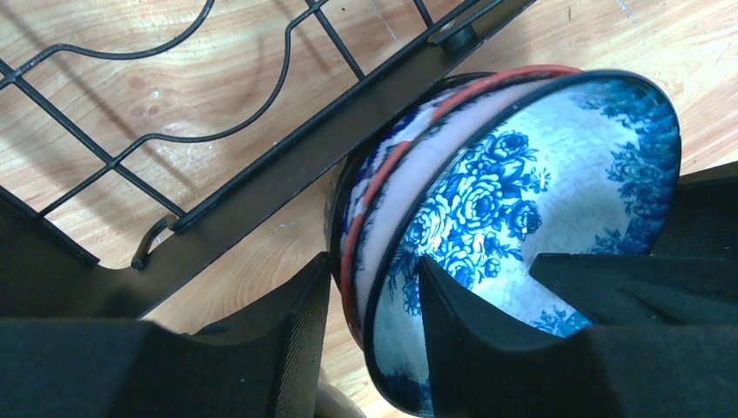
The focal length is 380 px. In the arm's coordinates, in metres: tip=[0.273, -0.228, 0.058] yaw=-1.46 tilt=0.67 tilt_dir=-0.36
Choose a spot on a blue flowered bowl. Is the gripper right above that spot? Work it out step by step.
Blue flowered bowl: pixel (557, 182)
Spot straight below the gripper: (343, 222)
Error right in the picture ≈ 0.074 m
Error up in the picture ≈ 0.029 m
Picture right, in the arm's axes = (cos(yaw), sin(yaw)) = (cos(-1.46), sin(-1.46)) = (0.111, -0.994)
Picture up, in the arm's axes = (-sin(yaw), cos(yaw)) = (0.994, 0.111)
Move = error right × picture right + error up × picture up = 0.074 × (0.111, -0.994) + 0.029 × (0.994, 0.111) = (0.037, -0.070) m
Goal = tip + move = (0.273, -0.228) + (0.037, -0.070) = (0.310, -0.298) m
Length of the move = √(0.037² + (-0.070)²) = 0.079 m
Lined up (within 0.02 m)? 0.079 ≥ 0.02, so no
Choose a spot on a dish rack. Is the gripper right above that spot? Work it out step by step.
Dish rack: pixel (72, 302)
Spot straight below the gripper: (343, 222)
Error right in the picture ≈ -0.101 m
Error up in the picture ≈ -0.002 m
Picture right, in the arm's axes = (cos(yaw), sin(yaw)) = (cos(-1.46), sin(-1.46)) = (0.111, -0.994)
Picture up, in the arm's axes = (-sin(yaw), cos(yaw)) = (0.994, 0.111)
Move = error right × picture right + error up × picture up = -0.101 × (0.111, -0.994) + (-0.002) × (0.994, 0.111) = (-0.013, 0.100) m
Goal = tip + move = (0.273, -0.228) + (-0.013, 0.100) = (0.260, -0.128) m
Length of the move = √((-0.013)² + 0.100²) = 0.101 m
Lined up (within 0.02 m)? 0.101 ≥ 0.02, so no
